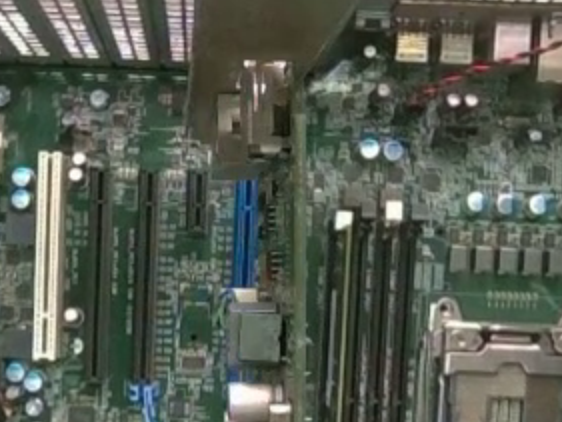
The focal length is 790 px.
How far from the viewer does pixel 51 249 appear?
1.043ft

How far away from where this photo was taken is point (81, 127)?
33.4 centimetres

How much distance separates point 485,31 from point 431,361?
0.443 feet

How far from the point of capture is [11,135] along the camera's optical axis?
32.9cm

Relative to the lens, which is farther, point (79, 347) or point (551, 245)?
point (551, 245)

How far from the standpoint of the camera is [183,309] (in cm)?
33.2

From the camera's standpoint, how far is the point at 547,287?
0.348 metres

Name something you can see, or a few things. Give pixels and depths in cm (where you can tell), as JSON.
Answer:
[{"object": "gpu", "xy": [245, 197]}, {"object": "motherboard", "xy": [157, 379], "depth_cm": 32.8}]

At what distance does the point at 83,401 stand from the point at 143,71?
14.2 cm

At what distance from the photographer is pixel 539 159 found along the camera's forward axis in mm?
353

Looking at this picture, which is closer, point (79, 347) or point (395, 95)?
point (79, 347)

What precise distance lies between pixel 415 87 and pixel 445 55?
18mm

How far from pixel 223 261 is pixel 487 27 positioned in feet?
0.458

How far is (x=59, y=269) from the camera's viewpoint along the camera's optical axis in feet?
1.046

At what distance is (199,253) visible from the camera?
1.097ft

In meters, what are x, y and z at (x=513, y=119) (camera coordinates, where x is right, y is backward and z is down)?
(0.097, -0.352, -0.037)

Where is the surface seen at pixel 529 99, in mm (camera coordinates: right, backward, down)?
(103, -354, -46)
